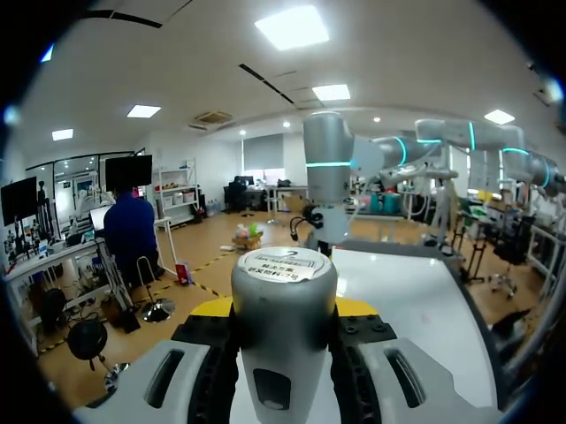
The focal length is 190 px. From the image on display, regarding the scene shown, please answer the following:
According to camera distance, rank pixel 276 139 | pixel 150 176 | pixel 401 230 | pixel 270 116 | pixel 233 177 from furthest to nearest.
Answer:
pixel 233 177 > pixel 276 139 > pixel 270 116 > pixel 401 230 > pixel 150 176

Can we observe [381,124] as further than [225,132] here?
No

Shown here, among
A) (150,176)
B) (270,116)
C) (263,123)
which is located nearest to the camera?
(150,176)

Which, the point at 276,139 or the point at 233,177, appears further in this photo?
the point at 233,177

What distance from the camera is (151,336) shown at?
964 millimetres

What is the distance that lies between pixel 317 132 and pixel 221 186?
5658 mm

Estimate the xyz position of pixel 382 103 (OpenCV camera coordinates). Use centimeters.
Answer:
(191.2, -232.6, 289.7)

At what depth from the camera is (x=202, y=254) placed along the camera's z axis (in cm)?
259.2

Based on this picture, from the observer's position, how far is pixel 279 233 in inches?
141.59

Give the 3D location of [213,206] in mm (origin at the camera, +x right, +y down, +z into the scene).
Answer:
(-2206, -378, 5281)

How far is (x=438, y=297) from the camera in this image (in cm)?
36.5

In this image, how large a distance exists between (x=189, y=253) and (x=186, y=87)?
8.657ft

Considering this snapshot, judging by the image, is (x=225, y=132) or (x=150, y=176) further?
(x=225, y=132)

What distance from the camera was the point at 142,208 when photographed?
1.07 m

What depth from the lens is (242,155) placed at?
5.84 meters

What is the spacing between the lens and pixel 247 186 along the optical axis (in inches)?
221.64

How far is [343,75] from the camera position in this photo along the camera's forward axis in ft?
6.79

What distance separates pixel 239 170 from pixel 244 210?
1.40 metres

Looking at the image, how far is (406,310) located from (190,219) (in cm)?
503.3

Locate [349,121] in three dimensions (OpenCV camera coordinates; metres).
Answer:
(1.568, -2.466, 4.090)

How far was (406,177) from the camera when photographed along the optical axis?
4.604ft

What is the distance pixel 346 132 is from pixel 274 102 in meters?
3.61

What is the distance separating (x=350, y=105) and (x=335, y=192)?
389.5cm
